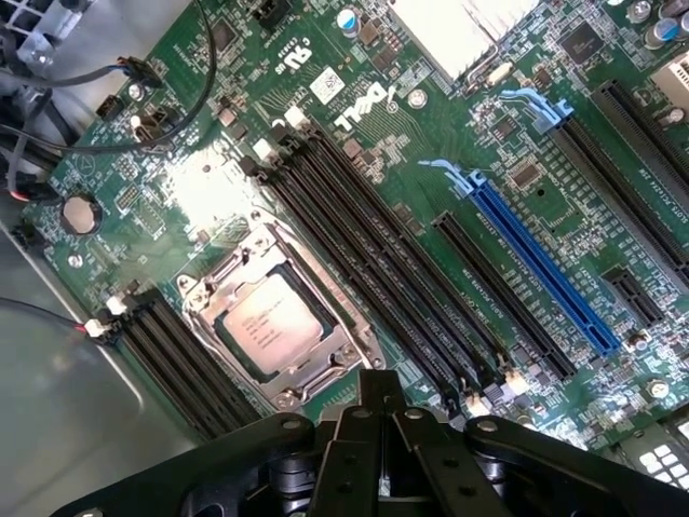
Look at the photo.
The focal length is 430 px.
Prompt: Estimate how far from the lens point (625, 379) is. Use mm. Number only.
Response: 185

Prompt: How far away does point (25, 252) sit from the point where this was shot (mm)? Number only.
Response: 239

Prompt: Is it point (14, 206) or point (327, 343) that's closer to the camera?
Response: point (327, 343)

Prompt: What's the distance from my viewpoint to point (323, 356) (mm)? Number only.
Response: 208

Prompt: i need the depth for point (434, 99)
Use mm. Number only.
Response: 185

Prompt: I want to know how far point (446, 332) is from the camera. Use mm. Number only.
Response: 196

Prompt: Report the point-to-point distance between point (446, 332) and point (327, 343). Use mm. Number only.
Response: 57

